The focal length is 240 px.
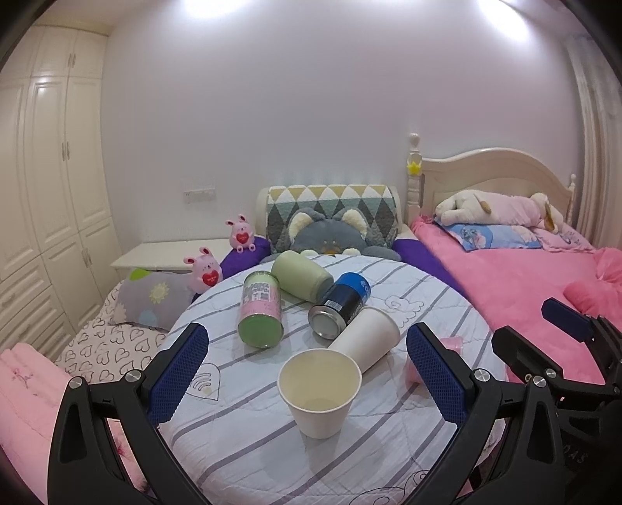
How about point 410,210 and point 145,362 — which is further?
point 410,210

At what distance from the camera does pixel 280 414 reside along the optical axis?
0.23 meters

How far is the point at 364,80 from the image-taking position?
1.01 metres

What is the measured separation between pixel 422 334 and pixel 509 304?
0.77 metres

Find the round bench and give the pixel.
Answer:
(389, 458)

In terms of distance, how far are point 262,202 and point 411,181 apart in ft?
2.71

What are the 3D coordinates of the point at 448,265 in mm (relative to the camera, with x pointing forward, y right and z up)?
(842, 572, -39)

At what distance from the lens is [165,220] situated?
1476 millimetres

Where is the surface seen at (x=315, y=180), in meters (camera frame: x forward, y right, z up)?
(1.291, 0.055, 0.414)

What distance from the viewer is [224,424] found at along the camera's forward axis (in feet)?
0.70

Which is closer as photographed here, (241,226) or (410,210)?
(241,226)

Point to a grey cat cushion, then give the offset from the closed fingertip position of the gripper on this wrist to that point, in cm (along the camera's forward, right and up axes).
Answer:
(331,237), offset (91.2, 11.1, 11.2)

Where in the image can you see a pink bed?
[517, 288]

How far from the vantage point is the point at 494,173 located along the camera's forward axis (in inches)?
43.24

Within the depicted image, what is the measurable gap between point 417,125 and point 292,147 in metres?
0.72

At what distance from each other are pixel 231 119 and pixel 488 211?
4.910 feet

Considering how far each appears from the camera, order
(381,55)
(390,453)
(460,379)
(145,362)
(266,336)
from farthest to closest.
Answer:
1. (381,55)
2. (145,362)
3. (266,336)
4. (390,453)
5. (460,379)

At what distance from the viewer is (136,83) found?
1.03m

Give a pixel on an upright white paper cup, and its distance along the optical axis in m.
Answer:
(320,392), 0.239 m

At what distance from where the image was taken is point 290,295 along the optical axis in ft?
1.52

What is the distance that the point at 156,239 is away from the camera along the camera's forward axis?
1547 mm

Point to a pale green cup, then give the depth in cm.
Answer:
(301, 276), 42.7 cm
